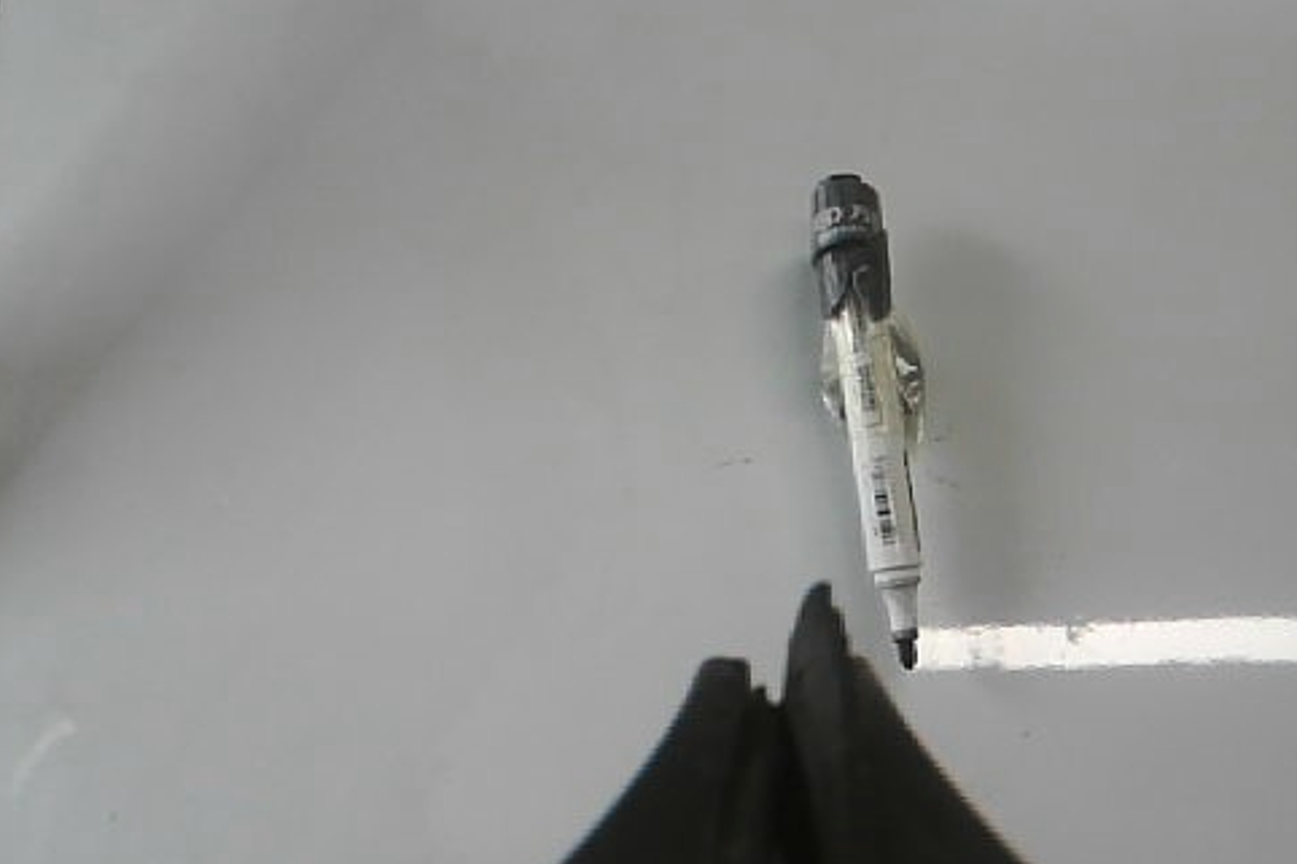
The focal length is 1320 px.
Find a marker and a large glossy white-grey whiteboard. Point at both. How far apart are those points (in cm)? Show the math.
Marker: at (851, 246), depth ≈ 35.5 cm
Large glossy white-grey whiteboard: at (391, 429), depth ≈ 38.1 cm
Offset across the image ≈ 14.0 cm
Depth offset = 38.1 - 35.5 = 2.6 cm
Straight-line distance = √(offset across the image² + depth offset²) = √(14.0² + 2.6²) = 14.2 cm
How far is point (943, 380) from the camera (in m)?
0.379
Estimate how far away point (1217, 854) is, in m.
0.345
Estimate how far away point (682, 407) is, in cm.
38.0
